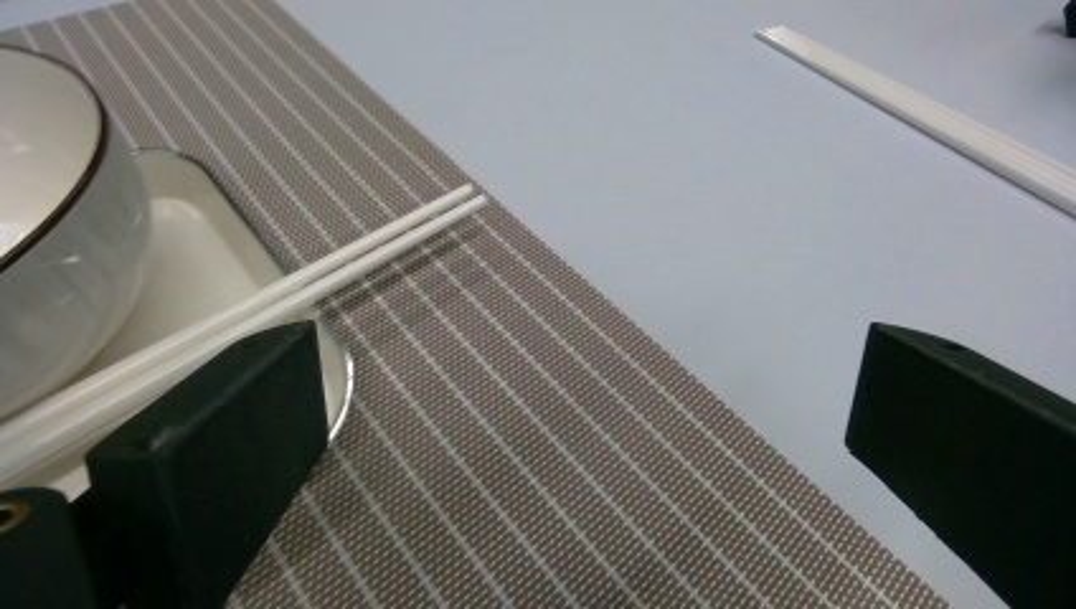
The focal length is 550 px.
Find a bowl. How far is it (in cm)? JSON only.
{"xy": [52, 239], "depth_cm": 11.6}
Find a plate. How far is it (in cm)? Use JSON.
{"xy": [206, 252], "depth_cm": 19.5}
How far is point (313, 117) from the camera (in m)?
0.249
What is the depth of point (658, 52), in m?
0.304
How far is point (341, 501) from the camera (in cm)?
15.0
